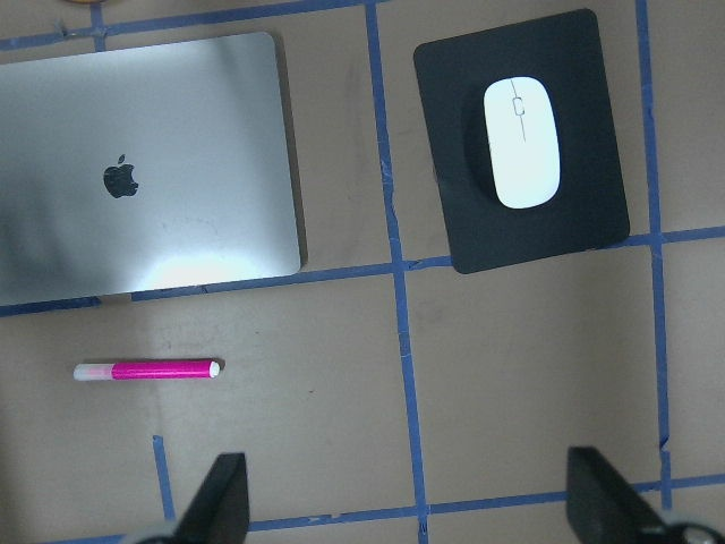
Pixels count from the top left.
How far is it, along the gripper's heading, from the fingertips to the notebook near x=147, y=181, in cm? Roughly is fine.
33 centimetres.
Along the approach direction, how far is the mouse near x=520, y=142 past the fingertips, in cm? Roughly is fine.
31 centimetres.
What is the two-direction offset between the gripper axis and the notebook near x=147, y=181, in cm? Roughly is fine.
21 centimetres to the left, 10 centimetres up.
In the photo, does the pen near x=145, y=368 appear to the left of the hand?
Yes.
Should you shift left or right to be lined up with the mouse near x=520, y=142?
Right.
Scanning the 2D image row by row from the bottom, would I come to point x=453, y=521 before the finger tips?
Yes.
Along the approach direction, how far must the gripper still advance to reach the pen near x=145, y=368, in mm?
325 millimetres.
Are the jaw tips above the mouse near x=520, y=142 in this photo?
No.
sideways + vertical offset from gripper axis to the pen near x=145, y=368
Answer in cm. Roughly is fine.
22 centimetres to the left, 7 centimetres down.
